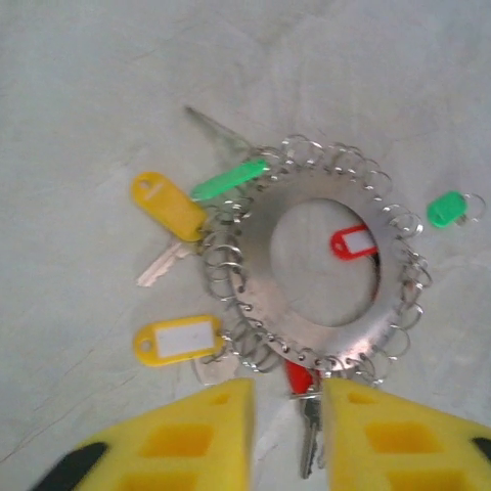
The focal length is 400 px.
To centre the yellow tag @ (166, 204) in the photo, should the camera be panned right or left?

left

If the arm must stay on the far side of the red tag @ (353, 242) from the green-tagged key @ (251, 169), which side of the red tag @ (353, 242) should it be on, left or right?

right

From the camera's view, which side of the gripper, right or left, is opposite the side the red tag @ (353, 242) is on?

left

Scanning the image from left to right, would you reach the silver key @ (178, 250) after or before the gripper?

before

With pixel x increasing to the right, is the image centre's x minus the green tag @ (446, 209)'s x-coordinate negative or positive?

negative

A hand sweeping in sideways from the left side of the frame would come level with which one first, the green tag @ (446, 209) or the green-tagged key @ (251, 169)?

the green-tagged key

